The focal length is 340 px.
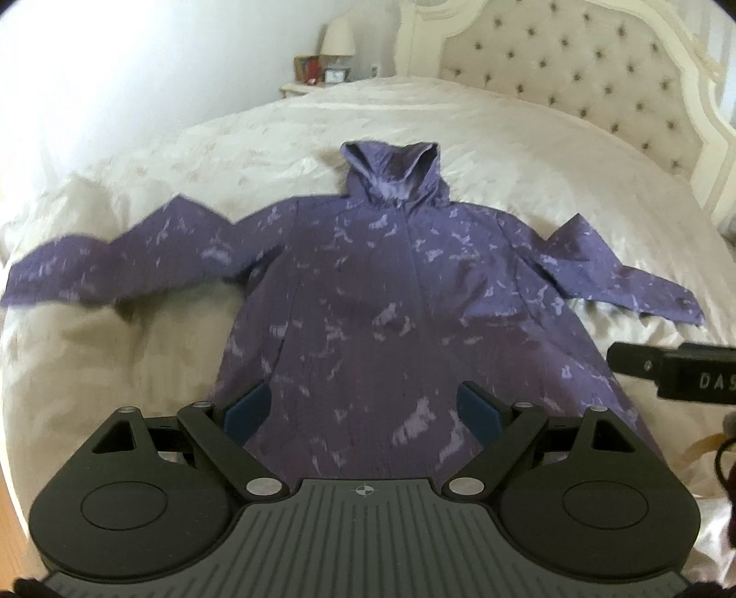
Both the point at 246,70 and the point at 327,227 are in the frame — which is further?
the point at 246,70

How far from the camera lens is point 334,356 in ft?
1.069

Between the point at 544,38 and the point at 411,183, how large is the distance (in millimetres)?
1144

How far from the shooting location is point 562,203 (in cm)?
65.4

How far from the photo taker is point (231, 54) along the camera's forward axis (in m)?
1.243

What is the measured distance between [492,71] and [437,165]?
107.1 centimetres

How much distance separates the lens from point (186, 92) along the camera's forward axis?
1.205 m

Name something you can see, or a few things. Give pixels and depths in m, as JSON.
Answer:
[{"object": "cream quilted bedspread", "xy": [529, 151], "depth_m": 0.841}, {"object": "tufted cream headboard", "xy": [575, 60], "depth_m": 0.912}]

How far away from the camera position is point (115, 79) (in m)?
0.897

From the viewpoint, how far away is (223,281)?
1.381 ft

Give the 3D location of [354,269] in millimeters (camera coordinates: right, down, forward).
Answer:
(-14, -48, 441)

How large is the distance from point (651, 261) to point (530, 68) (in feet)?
3.540

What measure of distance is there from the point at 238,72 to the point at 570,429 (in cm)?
188.1

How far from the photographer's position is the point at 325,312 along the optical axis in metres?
0.376

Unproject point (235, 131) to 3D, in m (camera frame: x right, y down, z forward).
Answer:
(-0.344, -0.464, 0.775)

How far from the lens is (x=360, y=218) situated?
0.532 meters

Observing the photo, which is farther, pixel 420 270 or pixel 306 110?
pixel 306 110

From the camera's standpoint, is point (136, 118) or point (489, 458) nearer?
point (489, 458)
